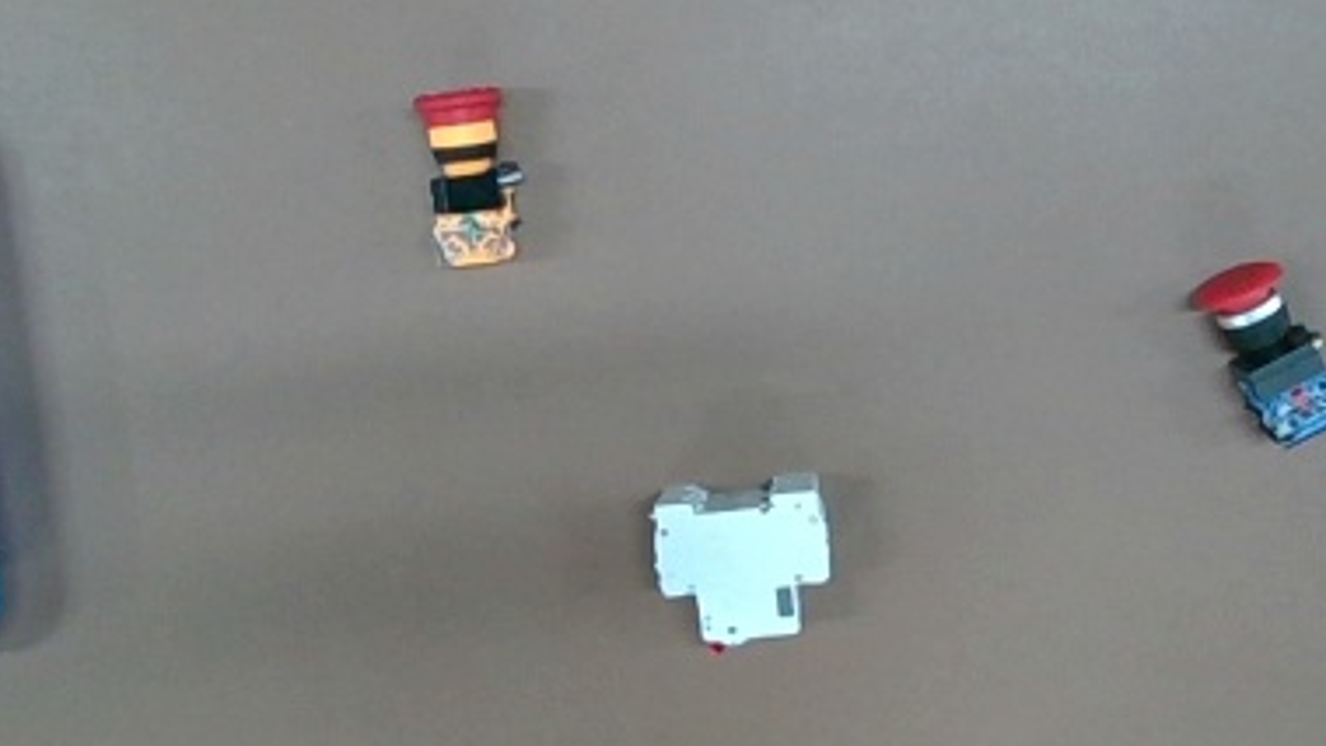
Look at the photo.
From the image, the width of the white block at [739, 558] is estimated at 0.08 m.
